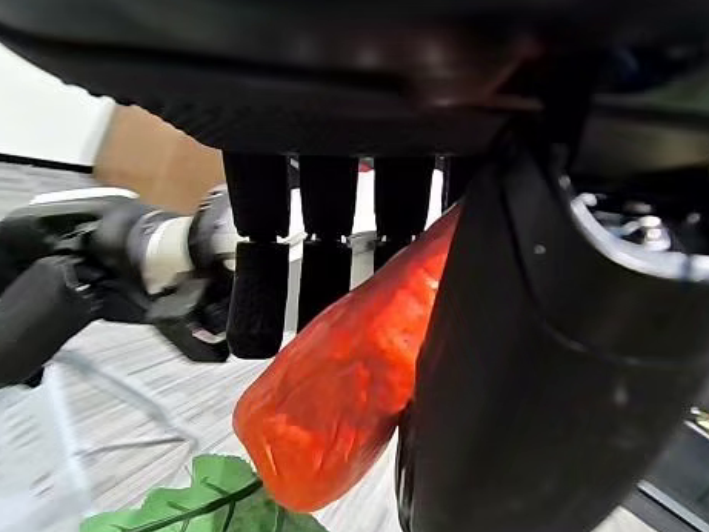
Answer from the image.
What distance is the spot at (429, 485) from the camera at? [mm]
Approximately 86 mm.
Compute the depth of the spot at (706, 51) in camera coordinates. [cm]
5.0 cm, roughly.
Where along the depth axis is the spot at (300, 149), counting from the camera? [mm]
88 mm or so.
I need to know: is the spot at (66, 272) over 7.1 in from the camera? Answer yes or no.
Yes.
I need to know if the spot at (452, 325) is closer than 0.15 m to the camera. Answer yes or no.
Yes.
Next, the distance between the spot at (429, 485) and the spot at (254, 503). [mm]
Roughly 67 mm in a straight line.
